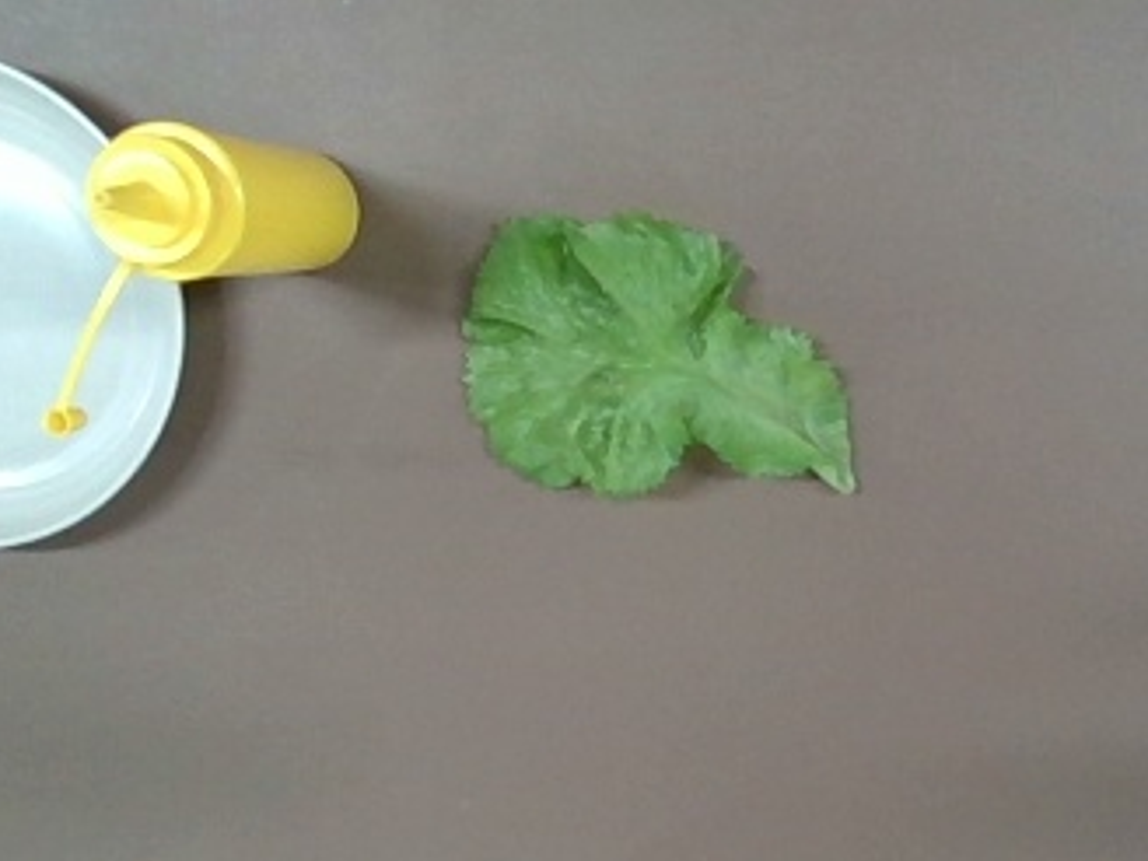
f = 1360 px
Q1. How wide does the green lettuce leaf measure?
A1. 142 mm

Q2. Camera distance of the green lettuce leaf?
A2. 545 mm

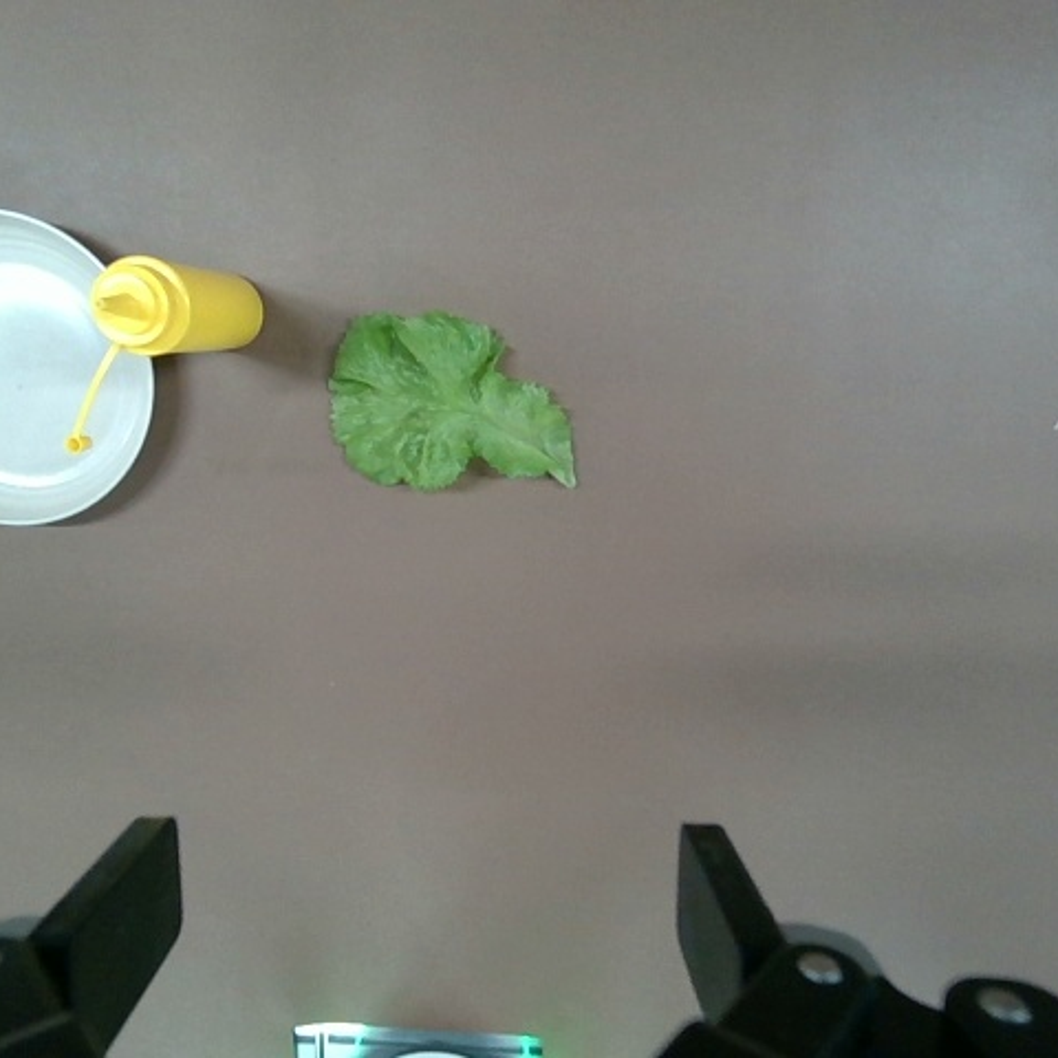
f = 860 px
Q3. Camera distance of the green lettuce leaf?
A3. 547 mm

